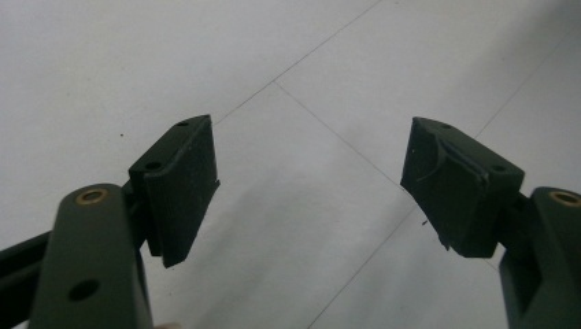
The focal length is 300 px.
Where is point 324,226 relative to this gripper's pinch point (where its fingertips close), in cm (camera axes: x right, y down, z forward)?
(0.9, 3.0, 1.6)

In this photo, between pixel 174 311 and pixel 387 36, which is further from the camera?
pixel 387 36

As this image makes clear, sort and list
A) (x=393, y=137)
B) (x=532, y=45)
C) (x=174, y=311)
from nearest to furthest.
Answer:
(x=174, y=311), (x=393, y=137), (x=532, y=45)

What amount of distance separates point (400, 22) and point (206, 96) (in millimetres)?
119

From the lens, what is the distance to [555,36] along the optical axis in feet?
0.54

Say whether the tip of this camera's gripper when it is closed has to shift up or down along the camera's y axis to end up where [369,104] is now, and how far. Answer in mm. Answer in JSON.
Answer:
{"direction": "up", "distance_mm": 25}

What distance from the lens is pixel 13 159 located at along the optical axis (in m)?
0.14

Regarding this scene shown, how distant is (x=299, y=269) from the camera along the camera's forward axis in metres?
0.12

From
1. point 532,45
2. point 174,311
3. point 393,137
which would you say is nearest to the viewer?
point 174,311

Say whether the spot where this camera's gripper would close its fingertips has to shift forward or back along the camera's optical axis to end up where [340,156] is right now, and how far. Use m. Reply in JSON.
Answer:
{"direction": "forward", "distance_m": 0.030}

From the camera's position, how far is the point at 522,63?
0.519 ft

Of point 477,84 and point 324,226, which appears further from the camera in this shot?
point 477,84

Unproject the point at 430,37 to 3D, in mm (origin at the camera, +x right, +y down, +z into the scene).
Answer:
(79, -71, 166)

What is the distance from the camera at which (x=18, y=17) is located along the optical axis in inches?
7.02

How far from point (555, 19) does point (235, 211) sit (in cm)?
20.9

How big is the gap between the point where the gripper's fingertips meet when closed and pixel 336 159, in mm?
33

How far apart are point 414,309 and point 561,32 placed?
0.577 feet

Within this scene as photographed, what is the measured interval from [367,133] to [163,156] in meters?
0.10

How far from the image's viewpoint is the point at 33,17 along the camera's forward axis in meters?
0.18

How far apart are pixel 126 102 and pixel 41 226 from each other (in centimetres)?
6.8

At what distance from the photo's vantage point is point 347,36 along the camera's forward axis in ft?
0.55

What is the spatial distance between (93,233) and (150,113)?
100 millimetres

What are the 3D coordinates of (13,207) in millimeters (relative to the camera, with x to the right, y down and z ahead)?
(-121, 19, 129)

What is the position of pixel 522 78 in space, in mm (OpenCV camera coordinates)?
(122, -45, 154)

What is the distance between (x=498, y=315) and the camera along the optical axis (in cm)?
10.9

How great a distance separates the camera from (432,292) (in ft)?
0.37

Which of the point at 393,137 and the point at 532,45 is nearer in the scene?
the point at 393,137
